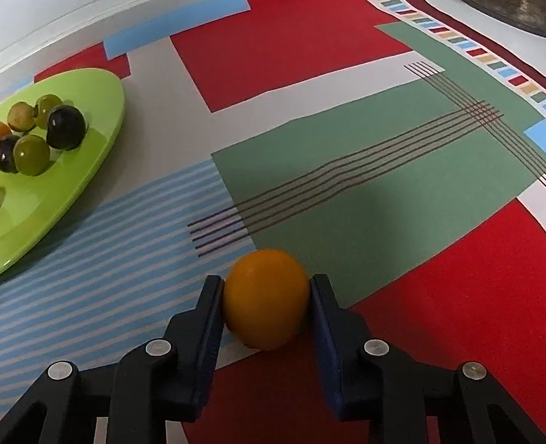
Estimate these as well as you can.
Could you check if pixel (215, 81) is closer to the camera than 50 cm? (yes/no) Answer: Yes
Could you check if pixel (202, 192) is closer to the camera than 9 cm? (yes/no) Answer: No
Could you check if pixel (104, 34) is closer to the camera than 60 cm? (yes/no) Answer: Yes
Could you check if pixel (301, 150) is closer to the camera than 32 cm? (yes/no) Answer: Yes
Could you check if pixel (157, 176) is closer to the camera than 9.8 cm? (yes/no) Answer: No
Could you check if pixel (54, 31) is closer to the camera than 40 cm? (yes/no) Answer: Yes
